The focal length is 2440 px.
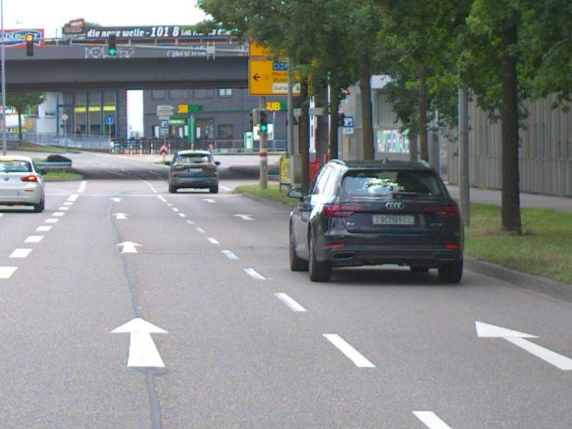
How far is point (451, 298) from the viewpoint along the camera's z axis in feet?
83.1

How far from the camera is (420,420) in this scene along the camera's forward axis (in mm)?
13994

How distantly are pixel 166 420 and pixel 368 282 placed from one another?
13724 mm

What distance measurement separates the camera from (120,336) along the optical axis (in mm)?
19587

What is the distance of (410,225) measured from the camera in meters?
27.3

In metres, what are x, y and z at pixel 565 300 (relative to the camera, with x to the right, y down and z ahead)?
(2.88, 0.88, 25.48)

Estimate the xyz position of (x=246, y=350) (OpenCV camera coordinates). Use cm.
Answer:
(-30, 103, 1863)

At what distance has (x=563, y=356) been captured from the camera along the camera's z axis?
18.5 metres

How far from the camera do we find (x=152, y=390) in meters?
15.4

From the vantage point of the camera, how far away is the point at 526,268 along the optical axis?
29.8m

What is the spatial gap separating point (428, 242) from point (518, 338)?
23.6 ft

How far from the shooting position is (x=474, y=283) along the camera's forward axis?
27723 mm

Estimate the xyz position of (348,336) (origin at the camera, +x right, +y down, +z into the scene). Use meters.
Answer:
(0.51, 0.98, 19.93)

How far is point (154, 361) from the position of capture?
17478 millimetres
